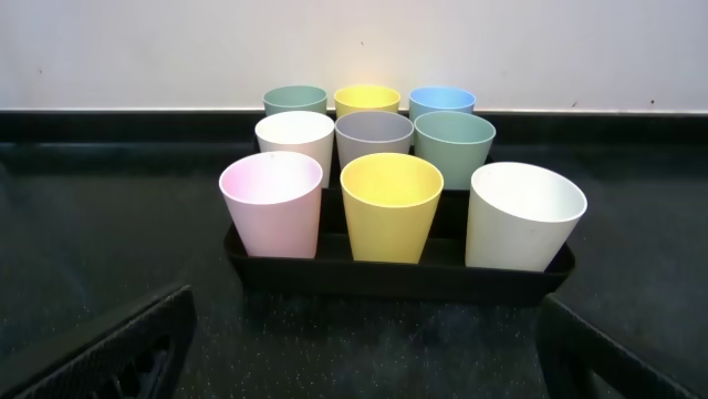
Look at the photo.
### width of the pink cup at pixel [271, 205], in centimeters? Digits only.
7.0

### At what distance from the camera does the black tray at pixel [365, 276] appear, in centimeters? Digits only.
27.2

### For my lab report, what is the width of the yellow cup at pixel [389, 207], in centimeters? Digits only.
6.6

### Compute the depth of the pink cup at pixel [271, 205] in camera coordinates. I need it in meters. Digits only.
0.250

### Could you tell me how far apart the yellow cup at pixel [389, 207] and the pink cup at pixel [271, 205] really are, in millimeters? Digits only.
82

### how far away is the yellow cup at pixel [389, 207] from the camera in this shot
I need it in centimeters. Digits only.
24.4

